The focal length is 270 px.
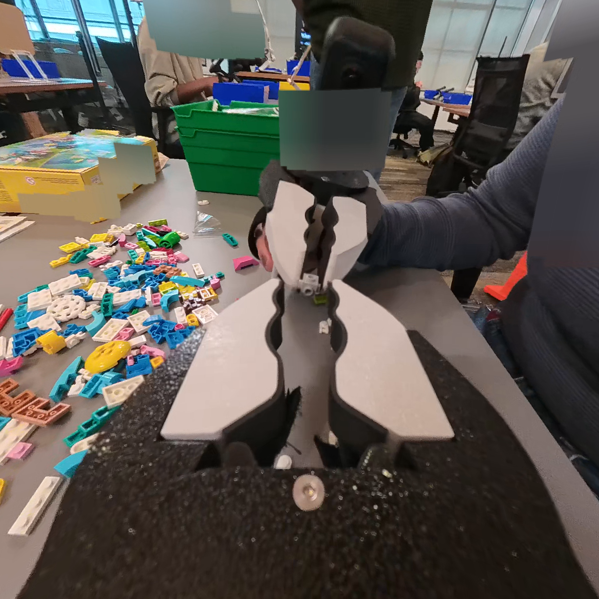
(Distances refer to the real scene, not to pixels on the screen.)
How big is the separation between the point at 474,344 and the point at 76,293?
37.3 centimetres

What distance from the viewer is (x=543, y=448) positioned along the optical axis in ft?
0.568

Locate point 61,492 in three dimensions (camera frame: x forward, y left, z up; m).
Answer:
(0.147, 0.126, -0.103)

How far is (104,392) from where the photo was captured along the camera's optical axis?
18.2 cm

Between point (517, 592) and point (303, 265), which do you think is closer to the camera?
point (517, 592)

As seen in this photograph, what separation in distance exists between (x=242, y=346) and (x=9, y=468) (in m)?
0.177

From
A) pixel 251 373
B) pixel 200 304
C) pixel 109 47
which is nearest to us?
pixel 251 373

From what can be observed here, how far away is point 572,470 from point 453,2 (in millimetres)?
7159

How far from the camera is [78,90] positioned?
2254 mm

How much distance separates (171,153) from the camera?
183.0cm

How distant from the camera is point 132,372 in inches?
7.99

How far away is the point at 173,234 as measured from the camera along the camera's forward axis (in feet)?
1.156

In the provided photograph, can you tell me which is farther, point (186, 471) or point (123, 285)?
point (123, 285)

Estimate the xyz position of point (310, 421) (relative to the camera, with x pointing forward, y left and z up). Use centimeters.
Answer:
(18.3, -0.7, -8.2)

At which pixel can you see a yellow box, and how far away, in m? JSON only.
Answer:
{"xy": [50, 174], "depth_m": 0.378}

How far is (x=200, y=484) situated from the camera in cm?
5.0

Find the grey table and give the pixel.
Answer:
(385,301)

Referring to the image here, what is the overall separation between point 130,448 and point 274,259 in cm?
11.6

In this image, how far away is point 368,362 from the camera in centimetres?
8.1
